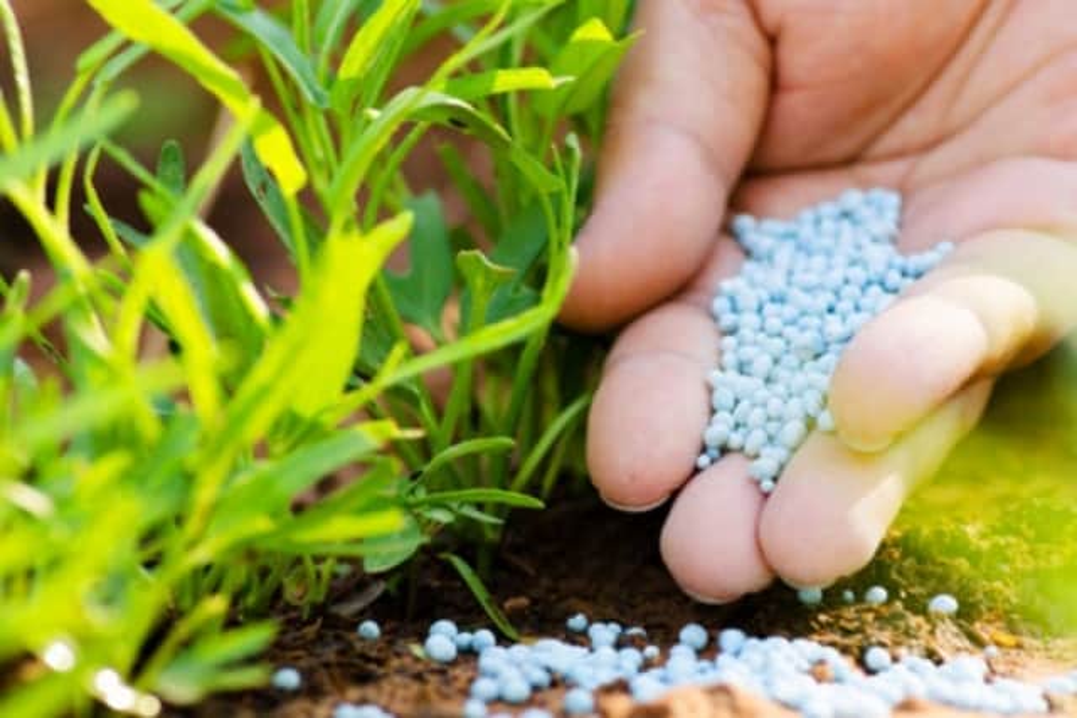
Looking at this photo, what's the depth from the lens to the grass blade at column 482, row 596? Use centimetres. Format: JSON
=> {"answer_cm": 38.5}
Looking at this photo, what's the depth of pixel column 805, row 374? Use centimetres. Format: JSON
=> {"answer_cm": 40.9}
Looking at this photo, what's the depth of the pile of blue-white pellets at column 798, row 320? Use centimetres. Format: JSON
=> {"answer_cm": 42.5}
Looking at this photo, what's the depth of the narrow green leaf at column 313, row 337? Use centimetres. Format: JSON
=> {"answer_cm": 32.4}
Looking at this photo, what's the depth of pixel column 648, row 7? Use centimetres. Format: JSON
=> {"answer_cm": 47.2}
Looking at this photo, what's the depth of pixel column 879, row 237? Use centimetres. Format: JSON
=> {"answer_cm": 45.6}
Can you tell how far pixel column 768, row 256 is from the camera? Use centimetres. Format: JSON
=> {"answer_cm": 46.1}
